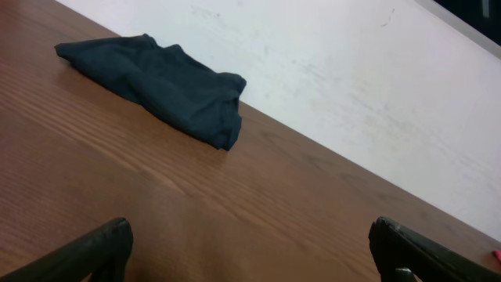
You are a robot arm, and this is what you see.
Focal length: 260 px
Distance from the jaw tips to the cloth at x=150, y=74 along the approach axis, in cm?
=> About 34.3 cm
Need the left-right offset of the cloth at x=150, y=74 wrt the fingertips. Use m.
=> 0.164 m left
